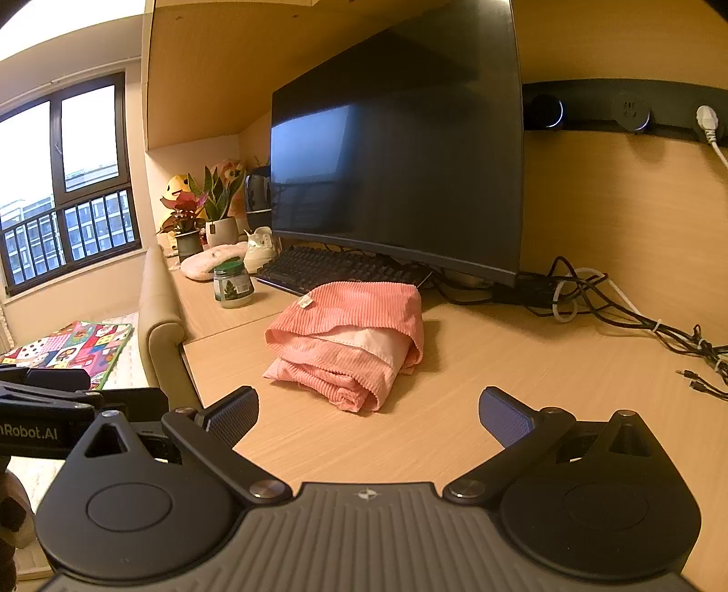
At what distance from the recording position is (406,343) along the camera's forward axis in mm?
377

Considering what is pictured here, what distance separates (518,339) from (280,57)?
2.750 ft

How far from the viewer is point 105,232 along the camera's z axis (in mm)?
1990

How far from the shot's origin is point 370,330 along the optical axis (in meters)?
0.362

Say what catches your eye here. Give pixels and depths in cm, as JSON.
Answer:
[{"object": "desk", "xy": [523, 364], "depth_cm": 37.7}]

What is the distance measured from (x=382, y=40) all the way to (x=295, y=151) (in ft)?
1.129

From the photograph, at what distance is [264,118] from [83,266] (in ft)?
6.006

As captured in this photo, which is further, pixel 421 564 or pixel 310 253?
pixel 310 253

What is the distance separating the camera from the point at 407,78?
42.8 centimetres

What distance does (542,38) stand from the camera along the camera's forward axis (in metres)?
0.377

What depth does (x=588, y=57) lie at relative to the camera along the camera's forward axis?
0.333 m

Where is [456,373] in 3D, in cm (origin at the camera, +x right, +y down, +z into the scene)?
(10.0, 7.8, 37.9)

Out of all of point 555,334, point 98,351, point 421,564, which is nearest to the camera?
point 421,564

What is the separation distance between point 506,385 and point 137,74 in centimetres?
316.9

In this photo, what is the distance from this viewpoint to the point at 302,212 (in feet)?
2.467

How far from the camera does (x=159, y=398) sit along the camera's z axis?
0.892 feet

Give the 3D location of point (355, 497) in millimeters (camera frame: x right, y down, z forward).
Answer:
(-3, 35, 55)
